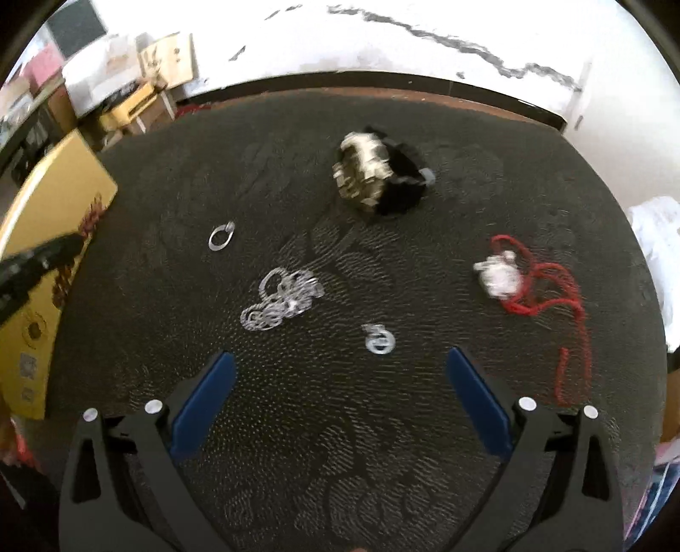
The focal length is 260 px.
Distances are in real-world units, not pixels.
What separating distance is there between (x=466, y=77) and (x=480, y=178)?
1.390 meters

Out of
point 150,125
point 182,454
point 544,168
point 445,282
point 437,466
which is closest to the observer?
point 182,454

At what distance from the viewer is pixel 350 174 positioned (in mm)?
165

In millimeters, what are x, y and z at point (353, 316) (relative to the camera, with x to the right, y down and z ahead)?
(7, 21, 145)

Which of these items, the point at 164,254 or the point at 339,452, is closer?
the point at 339,452

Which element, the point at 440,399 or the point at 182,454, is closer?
the point at 182,454

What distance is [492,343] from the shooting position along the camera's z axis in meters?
0.131

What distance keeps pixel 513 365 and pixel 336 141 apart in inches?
8.97

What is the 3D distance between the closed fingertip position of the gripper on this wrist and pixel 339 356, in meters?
0.008

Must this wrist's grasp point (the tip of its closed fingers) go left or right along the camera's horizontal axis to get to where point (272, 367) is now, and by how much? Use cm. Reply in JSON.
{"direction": "left", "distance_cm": 3.9}

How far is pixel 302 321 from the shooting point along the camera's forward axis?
145 millimetres

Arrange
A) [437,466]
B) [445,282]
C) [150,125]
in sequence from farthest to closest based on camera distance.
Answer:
[150,125] > [445,282] > [437,466]

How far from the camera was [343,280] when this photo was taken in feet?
0.508

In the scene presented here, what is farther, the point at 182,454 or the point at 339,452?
the point at 339,452

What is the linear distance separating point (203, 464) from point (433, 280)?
18.0 centimetres

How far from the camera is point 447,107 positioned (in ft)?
0.826

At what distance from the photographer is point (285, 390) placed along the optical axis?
0.128 m

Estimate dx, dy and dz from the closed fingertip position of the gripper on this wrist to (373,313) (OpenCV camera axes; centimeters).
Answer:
(1.7, -1.7, 1.6)

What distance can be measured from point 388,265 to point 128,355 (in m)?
0.197

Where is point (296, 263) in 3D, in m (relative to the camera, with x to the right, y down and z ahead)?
(-0.028, -0.009, 0.162)

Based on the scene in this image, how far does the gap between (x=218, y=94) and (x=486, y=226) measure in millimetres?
1731

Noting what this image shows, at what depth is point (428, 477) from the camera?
0.334 ft

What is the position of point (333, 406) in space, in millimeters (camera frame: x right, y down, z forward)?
(-4, 66, 123)

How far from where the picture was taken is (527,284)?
0.477 ft

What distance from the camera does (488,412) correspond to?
0.228 ft

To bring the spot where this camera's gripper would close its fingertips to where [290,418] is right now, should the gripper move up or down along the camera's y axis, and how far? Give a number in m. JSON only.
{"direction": "down", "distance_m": 0.037}

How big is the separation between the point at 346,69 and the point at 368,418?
4.995ft
